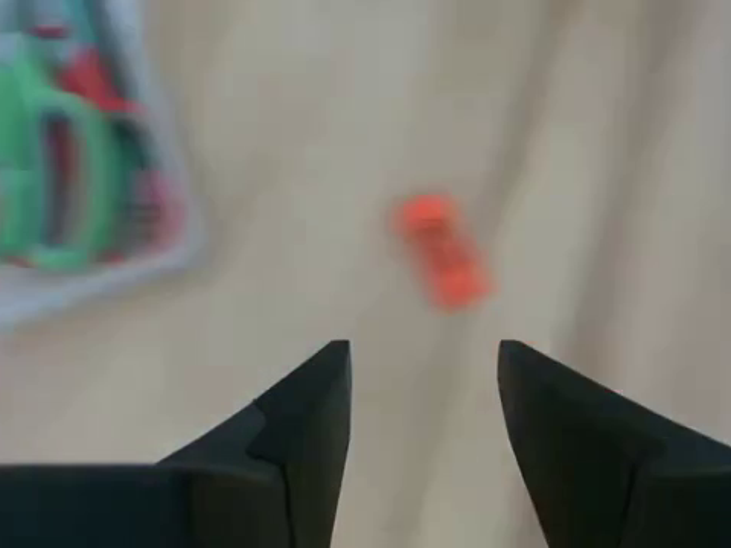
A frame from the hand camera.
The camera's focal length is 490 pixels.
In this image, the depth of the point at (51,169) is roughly 20.5 cm.
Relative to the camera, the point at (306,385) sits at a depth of 8.2 cm.
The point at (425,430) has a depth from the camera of 20.8 cm.
